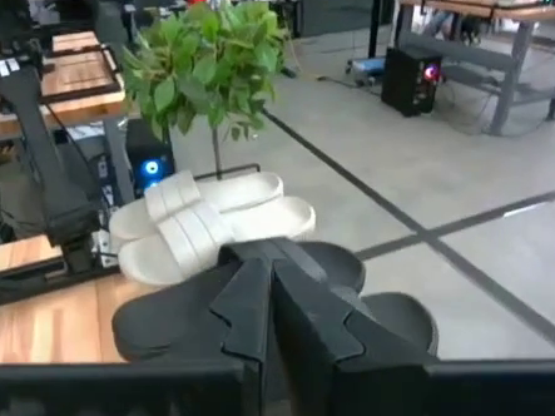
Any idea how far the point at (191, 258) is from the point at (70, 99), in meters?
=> About 1.409 m
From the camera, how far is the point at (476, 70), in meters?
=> About 3.366 m
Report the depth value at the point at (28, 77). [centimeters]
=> About 59.3 cm
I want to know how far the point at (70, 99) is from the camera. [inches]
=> About 61.1 in
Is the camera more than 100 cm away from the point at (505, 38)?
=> Yes
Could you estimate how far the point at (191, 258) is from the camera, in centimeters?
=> About 45.1 cm
